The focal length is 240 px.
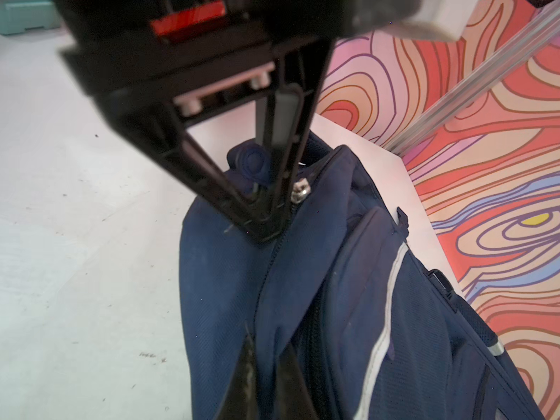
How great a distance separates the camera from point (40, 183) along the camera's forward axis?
0.166 m

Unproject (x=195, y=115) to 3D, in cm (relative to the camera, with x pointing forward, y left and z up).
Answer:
(6.8, 2.5, 2.5)

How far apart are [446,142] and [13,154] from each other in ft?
2.242

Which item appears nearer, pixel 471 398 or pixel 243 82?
pixel 243 82

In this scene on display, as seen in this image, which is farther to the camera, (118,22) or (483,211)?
(483,211)

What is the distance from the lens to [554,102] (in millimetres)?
411

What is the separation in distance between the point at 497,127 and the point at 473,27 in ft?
0.568

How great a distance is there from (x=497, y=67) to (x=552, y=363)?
1.538 ft

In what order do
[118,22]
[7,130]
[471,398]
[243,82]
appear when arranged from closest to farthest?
[118,22]
[243,82]
[7,130]
[471,398]

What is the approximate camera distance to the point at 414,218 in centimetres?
48.8

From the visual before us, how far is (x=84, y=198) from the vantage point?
0.177m

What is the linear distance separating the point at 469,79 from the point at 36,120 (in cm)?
67.3

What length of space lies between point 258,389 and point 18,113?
0.257 meters

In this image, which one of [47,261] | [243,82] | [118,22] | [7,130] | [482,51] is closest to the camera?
[118,22]

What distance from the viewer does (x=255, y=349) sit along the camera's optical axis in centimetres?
7.9

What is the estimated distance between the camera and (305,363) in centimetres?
12.8

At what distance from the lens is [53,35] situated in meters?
0.227

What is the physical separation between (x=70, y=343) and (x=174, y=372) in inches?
2.52

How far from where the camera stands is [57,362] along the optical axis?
0.431 ft

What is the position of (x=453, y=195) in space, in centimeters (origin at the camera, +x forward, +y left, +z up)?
(50.5, -35.8, 2.8)

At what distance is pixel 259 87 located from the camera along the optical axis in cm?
7.2

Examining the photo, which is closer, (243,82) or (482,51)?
(243,82)

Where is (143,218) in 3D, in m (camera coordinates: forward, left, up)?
(0.194, 0.114, -0.006)
